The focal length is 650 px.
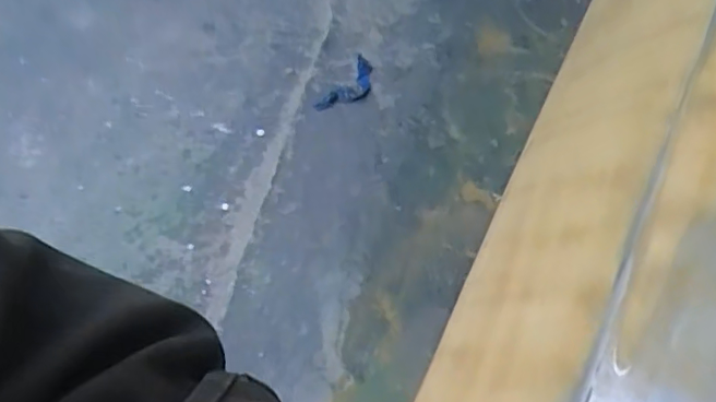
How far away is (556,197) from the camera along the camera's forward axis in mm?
477

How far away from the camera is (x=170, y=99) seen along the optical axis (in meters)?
1.48

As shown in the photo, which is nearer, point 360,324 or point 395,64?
point 360,324

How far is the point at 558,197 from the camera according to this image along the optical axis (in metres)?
0.47

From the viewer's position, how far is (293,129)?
1.43m

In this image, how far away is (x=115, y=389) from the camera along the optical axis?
0.745ft

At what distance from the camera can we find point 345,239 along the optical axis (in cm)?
132.9

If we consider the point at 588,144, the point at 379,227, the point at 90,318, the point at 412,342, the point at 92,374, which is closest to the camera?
the point at 92,374

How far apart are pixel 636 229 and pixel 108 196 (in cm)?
121.9

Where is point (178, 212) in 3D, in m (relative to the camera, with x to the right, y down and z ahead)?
(-0.380, 0.024, 1.382)

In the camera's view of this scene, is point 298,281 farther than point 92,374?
Yes

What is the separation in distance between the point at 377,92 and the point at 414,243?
402 mm

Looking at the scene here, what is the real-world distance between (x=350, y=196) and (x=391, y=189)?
0.288 ft

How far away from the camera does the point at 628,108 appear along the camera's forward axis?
17.50 inches

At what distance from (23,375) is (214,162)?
124.3 centimetres

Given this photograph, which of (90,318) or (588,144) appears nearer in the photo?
(90,318)

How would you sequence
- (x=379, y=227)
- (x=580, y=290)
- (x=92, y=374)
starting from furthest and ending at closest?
(x=379, y=227), (x=580, y=290), (x=92, y=374)

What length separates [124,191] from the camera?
4.612 ft

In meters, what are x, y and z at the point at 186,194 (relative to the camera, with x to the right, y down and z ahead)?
(-0.368, -0.013, 1.396)

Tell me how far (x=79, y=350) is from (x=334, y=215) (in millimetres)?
1118

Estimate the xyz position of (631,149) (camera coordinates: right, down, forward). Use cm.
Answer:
(17.5, -3.3, 41.9)

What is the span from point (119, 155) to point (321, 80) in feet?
1.55

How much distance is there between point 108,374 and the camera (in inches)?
8.91
